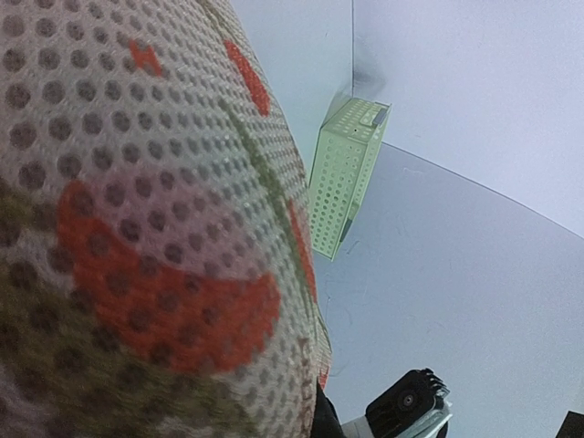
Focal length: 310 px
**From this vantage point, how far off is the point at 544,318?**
Approximately 62.1 cm

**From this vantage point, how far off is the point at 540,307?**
Approximately 63.2 cm

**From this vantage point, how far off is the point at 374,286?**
Approximately 73.3 cm

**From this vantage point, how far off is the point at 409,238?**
Approximately 74.9 cm

